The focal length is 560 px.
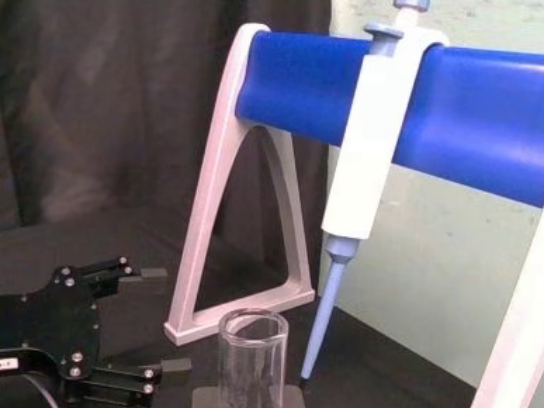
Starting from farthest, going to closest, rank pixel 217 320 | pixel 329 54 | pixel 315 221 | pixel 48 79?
1. pixel 315 221
2. pixel 48 79
3. pixel 217 320
4. pixel 329 54

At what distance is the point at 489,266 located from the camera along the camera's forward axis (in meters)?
0.780

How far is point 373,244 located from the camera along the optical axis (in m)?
0.929

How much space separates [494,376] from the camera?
279 millimetres

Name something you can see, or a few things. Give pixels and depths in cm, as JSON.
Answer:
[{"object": "tube", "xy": [252, 386], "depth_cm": 13.9}]

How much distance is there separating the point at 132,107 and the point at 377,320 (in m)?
0.537

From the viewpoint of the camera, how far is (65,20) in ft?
2.237

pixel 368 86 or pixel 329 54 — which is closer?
pixel 368 86

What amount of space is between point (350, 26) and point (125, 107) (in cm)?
36.2

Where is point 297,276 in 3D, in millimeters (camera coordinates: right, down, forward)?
(26, 77, 589)

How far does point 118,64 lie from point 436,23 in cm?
42.2

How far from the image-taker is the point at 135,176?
0.815m

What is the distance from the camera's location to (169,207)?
83.1 centimetres

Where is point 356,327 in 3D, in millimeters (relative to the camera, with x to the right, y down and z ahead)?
(83, 123, 560)

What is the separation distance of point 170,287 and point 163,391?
0.556ft

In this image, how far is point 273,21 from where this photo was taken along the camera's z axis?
832 millimetres

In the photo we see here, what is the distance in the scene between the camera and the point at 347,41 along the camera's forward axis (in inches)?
15.02

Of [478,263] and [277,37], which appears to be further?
[478,263]
